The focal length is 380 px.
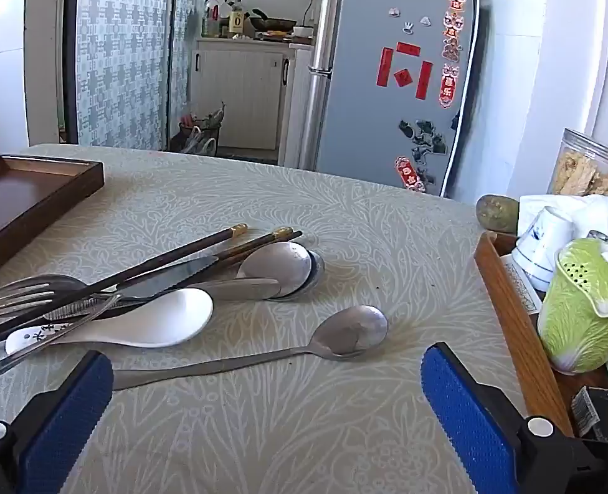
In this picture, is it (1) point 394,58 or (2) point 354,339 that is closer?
(2) point 354,339

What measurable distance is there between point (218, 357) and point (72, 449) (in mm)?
148

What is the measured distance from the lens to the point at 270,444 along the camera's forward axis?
0.568ft

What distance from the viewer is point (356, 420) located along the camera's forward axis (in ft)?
0.633

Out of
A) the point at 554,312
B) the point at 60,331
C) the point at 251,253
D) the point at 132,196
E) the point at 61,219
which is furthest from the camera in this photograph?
the point at 132,196

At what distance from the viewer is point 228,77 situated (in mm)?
2071

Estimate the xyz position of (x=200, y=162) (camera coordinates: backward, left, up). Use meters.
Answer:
(-0.508, 0.143, 0.118)

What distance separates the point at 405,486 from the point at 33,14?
1003mm

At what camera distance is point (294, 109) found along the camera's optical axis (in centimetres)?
132.5

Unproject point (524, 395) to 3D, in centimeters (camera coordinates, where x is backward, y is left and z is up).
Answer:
(-21.4, -15.2, -10.0)

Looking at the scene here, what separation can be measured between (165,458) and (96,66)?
4.069ft

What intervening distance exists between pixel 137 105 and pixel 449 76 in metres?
1.215

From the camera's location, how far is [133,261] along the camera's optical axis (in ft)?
0.944

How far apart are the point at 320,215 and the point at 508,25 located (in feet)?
2.537

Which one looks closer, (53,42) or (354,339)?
(354,339)

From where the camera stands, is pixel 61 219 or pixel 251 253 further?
pixel 61 219

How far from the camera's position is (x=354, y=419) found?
0.634 ft

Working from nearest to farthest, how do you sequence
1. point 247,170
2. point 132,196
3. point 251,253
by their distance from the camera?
point 251,253, point 132,196, point 247,170

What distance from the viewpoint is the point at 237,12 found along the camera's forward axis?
6.498ft

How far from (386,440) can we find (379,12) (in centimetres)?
91.4

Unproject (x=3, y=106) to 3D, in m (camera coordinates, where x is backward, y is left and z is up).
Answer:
(-0.645, 0.696, 0.332)

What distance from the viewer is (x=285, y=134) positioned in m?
1.426

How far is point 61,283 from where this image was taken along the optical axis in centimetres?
21.2
